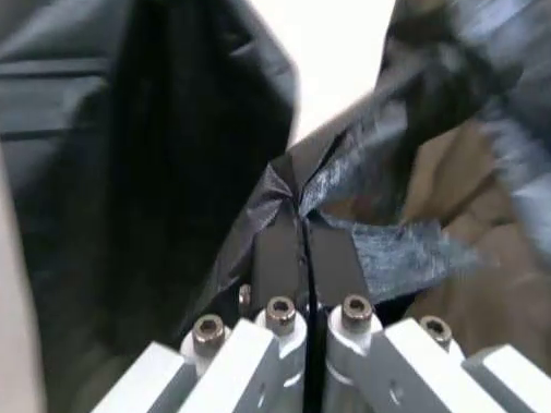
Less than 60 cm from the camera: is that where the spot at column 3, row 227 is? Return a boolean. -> True
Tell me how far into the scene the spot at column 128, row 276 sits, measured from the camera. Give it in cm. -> 35.8
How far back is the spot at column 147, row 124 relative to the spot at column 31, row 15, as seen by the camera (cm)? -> 8.6
